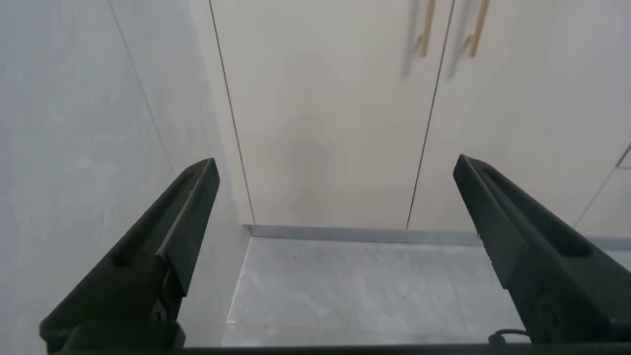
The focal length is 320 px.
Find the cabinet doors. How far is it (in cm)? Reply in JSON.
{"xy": [335, 108], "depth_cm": 63.6}
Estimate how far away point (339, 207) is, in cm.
79.7
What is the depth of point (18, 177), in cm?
30.3
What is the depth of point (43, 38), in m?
0.327
